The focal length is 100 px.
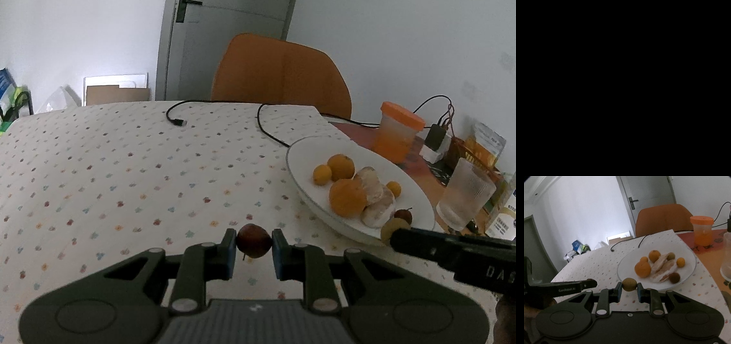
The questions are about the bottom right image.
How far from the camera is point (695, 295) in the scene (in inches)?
6.27

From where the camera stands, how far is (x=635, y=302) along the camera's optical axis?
0.199 metres

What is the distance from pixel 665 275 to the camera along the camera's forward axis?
0.695ft

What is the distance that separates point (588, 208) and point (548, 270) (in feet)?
6.737

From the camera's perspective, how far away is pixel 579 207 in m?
1.544

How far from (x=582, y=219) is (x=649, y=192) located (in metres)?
1.396

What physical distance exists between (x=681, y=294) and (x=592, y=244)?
206.4 centimetres

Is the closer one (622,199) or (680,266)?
(680,266)

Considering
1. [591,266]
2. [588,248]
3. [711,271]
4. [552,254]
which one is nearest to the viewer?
[711,271]

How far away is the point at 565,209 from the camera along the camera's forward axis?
1554 mm

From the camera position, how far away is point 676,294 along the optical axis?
0.258 ft

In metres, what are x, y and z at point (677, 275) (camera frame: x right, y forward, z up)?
(0.103, 0.193, -0.031)

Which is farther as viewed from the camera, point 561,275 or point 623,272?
point 561,275

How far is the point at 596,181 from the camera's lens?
126.6 centimetres

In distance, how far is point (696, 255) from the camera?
275 mm

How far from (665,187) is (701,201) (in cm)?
88.3

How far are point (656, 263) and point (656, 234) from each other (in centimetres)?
33.9

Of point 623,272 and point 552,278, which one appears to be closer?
point 623,272

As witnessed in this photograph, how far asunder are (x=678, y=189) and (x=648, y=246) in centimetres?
146.3

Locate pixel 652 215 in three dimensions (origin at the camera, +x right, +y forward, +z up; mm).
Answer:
(172, 671, 356)

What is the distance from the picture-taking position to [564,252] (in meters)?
2.137

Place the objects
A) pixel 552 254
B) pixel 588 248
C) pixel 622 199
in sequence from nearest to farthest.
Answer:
pixel 622 199 < pixel 588 248 < pixel 552 254

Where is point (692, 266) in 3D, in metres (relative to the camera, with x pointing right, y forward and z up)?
(0.142, 0.189, -0.010)
